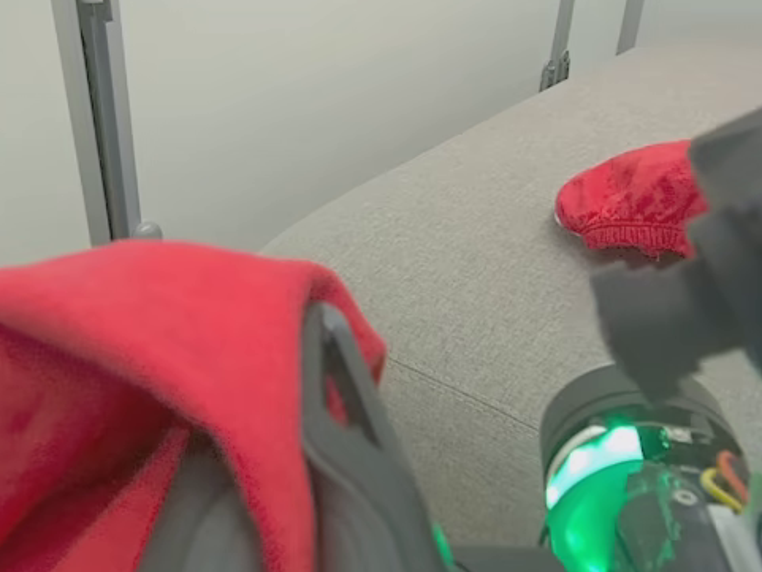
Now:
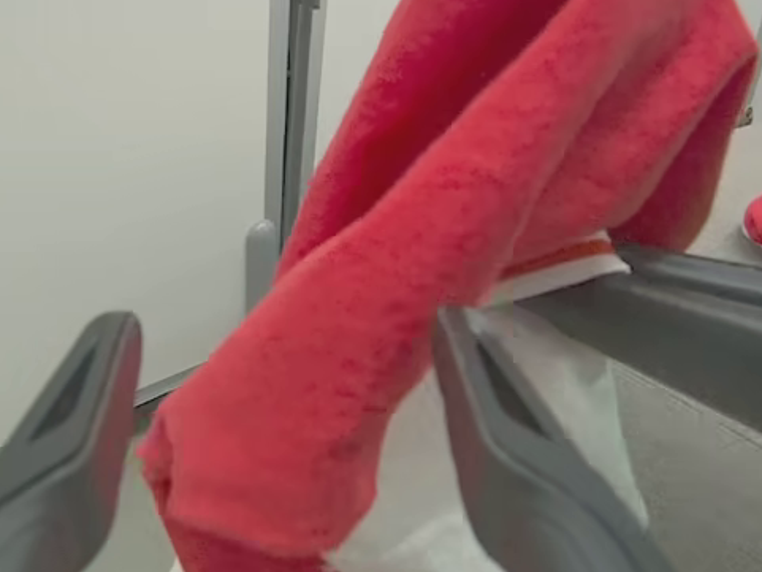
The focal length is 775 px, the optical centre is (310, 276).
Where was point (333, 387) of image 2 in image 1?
moved
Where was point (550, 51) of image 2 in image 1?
moved
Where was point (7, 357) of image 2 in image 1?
out of view
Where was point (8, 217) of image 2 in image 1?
out of view
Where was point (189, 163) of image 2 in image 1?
out of view
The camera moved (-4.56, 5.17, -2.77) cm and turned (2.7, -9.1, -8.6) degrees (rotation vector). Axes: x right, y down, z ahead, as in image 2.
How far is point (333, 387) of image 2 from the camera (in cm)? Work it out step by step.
Same point in image 1: it moved, so can't triangulate
Estimated depth ~ 10.8 cm
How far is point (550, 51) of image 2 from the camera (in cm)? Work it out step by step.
Same point in image 1: it moved, so can't triangulate
Estimated depth ~ 11.0 cm
